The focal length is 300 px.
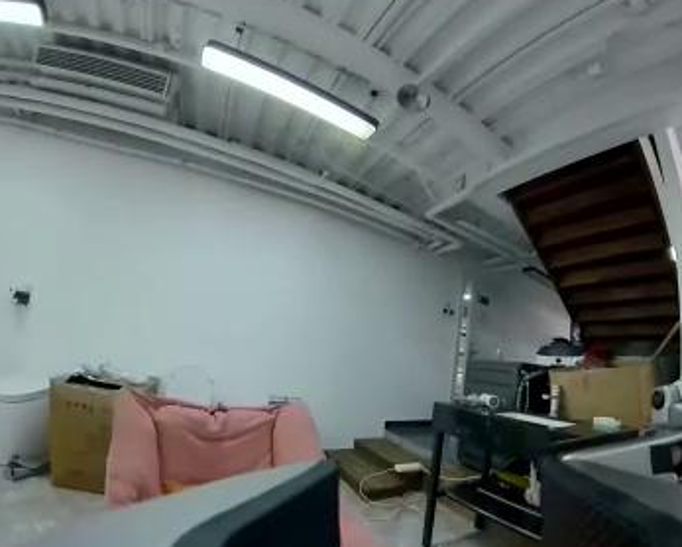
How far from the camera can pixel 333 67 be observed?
195.6 centimetres

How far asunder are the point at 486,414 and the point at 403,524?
1054 millimetres

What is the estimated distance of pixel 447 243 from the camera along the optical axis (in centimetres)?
343.6

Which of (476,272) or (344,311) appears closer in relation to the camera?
(344,311)

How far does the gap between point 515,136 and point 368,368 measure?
103.06 inches

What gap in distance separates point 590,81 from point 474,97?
804mm

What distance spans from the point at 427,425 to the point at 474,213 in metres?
2.573

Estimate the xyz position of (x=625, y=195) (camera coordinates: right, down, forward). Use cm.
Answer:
(208.9, -70.7, 158.2)

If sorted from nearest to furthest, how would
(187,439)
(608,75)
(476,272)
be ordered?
1. (187,439)
2. (608,75)
3. (476,272)

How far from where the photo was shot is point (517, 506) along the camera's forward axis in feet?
3.285

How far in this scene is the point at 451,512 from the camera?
157.1 centimetres

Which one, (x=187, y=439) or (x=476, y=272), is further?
(x=476, y=272)

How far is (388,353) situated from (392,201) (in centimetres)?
171.9

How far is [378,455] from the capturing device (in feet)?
7.608

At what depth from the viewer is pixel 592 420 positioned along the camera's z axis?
3.200ft

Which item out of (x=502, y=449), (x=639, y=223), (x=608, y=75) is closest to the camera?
(x=502, y=449)

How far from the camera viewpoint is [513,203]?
2466mm

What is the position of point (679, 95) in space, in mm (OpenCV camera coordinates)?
(1724, -1139, 856)

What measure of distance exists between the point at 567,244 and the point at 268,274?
2.921 m

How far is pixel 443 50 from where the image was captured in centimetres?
161.5

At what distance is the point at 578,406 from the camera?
3.499 feet

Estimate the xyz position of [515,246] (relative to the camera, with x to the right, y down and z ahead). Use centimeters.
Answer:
(215.7, -39.7, 331.1)

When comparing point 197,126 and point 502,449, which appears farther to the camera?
point 197,126
